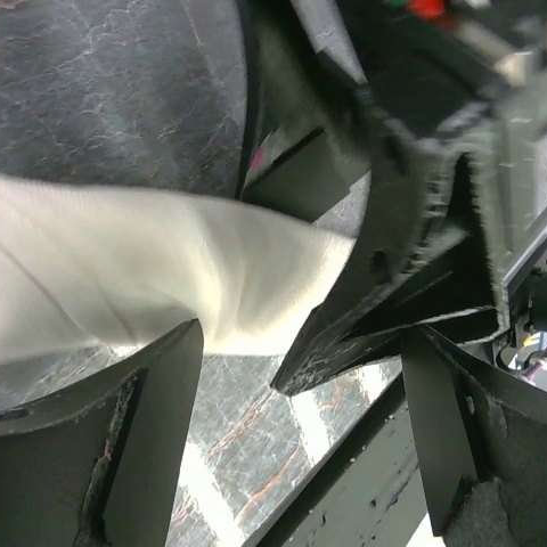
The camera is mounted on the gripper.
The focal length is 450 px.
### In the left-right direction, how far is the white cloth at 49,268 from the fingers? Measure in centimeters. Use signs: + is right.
-7.9

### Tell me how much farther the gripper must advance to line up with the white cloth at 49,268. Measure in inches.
0.4

